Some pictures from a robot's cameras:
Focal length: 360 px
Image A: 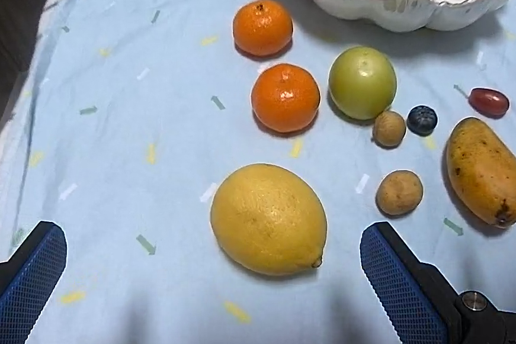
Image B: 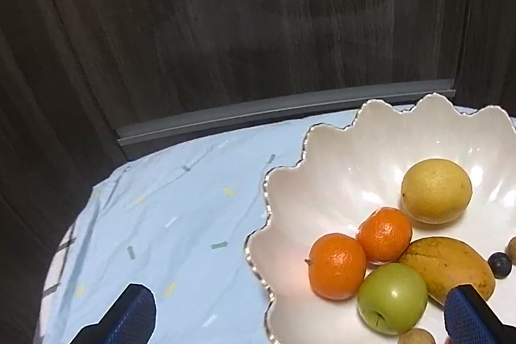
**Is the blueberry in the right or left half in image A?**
Right

